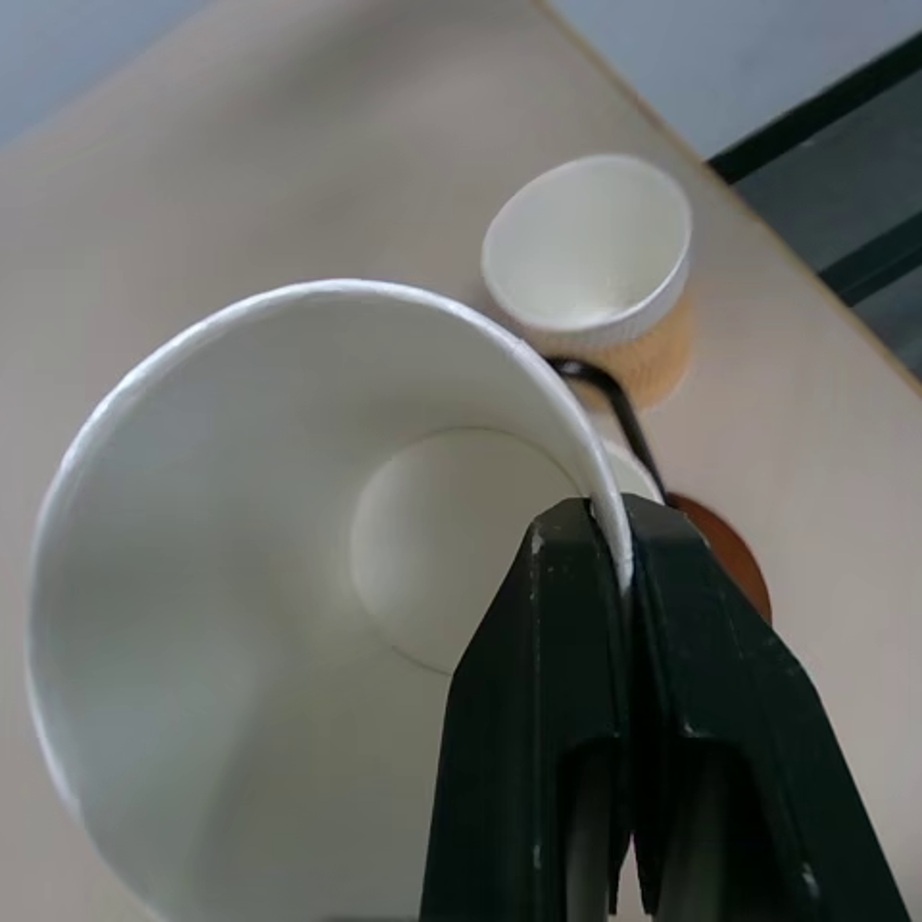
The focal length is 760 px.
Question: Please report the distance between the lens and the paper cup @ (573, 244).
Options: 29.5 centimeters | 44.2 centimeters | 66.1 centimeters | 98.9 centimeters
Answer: 29.5 centimeters

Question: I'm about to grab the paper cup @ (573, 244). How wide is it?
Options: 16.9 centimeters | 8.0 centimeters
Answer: 8.0 centimeters

